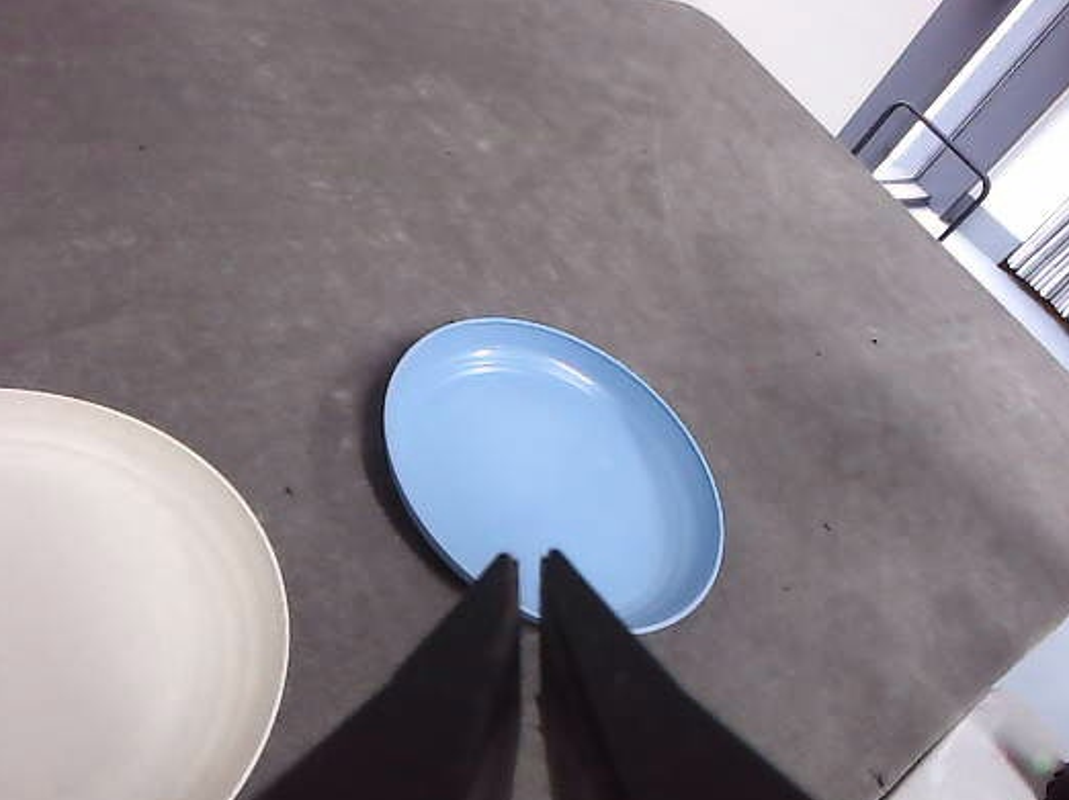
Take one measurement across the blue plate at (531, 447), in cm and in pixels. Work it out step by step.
True size ≈ 19.7 cm
Opposite edges: (391, 379), (716, 573)
Size in pixels = √((716 - 391)² + (573 - 379)²) = 378 px
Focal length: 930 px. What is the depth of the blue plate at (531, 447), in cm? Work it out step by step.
Distance from the camera = focal length × true size / size in pixels = 930 × 19.7 / 378 = 48.5 cm
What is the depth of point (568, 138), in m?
0.80
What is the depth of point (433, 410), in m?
0.49
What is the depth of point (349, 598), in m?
0.41
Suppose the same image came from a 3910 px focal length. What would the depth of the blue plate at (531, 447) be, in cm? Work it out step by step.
Distance from the camera = focal length × true size / size in pixels = 3910 × 19.7 / 378 = 203.8 cm
